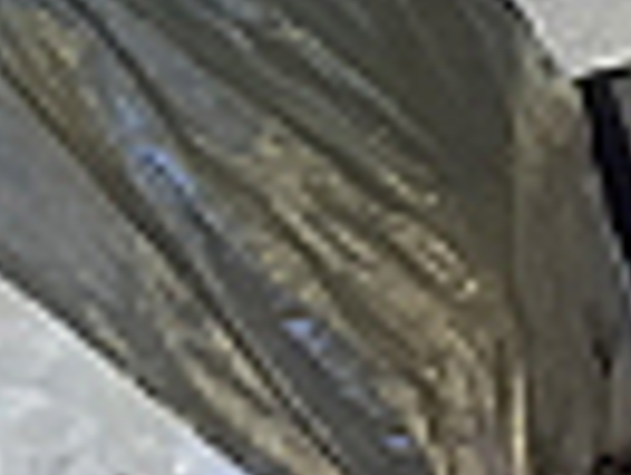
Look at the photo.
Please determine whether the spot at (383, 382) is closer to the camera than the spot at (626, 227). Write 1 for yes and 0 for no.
1
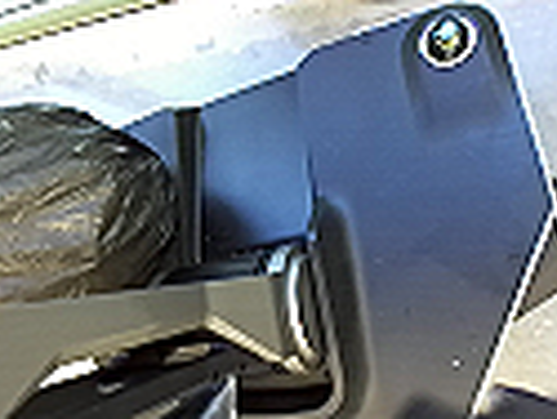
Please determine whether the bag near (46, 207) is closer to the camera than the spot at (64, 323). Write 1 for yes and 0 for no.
0
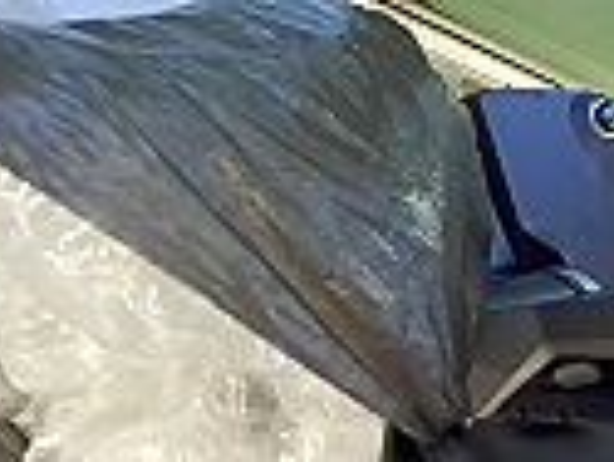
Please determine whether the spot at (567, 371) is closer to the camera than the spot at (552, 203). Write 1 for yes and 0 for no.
1
